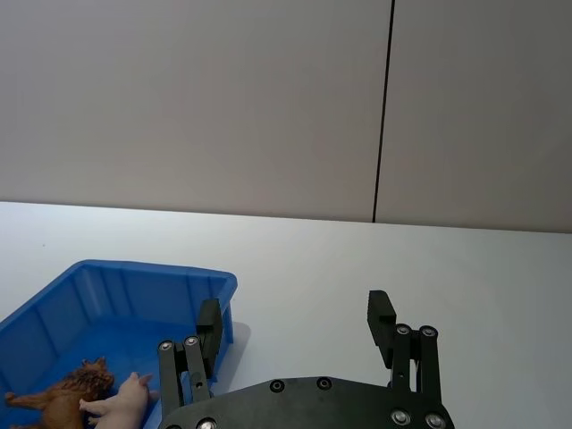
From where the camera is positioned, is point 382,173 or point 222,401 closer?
point 222,401

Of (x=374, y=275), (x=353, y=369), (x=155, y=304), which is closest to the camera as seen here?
(x=353, y=369)

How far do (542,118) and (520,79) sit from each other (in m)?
0.063

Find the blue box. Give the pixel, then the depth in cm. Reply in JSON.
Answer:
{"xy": [162, 271], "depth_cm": 35.3}

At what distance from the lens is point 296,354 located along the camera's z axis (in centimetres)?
34.5

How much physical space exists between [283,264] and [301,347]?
5.64 inches

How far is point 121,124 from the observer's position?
582 mm

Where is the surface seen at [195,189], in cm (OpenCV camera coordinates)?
(-15.6, -4.5, 61.6)

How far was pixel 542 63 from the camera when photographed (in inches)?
17.28

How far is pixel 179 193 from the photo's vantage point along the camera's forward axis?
62.6 centimetres

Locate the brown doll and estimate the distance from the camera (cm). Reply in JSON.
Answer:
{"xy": [65, 394], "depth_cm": 27.6}

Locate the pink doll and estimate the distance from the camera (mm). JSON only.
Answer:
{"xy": [121, 403], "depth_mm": 270}

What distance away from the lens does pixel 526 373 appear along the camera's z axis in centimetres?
31.8

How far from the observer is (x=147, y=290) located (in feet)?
1.195

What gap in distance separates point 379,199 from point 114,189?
0.472 meters

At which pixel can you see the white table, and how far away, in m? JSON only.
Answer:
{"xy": [420, 260], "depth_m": 0.479}

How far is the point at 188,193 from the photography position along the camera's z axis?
2.044ft

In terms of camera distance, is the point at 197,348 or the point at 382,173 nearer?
the point at 197,348

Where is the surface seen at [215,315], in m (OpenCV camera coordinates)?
(-0.032, 0.047, 0.163)

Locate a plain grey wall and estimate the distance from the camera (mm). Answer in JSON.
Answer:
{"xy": [179, 99], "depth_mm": 548}

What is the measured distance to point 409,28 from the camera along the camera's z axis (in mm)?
452

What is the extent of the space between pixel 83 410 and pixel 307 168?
41.8 cm
